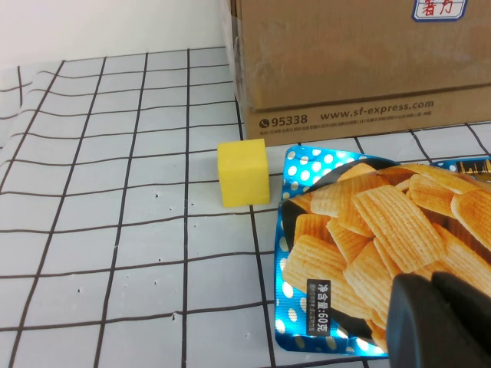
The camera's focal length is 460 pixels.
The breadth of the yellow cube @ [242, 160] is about 3.5 centimetres.
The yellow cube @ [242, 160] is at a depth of 33.1 centimetres.
